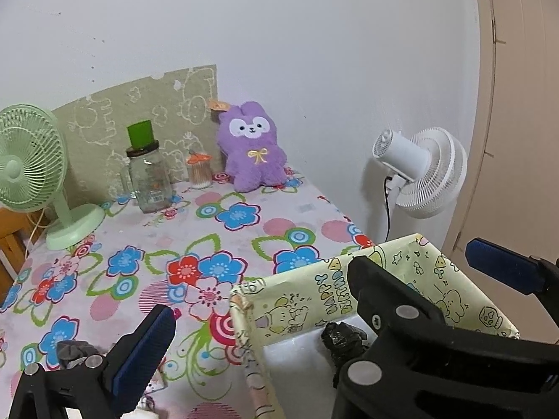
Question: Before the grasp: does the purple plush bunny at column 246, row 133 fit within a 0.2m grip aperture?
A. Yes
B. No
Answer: A

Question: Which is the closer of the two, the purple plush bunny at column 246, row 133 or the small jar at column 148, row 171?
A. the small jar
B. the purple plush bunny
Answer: A

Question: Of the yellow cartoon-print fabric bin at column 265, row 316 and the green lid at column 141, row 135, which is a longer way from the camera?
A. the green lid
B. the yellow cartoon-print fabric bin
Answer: A

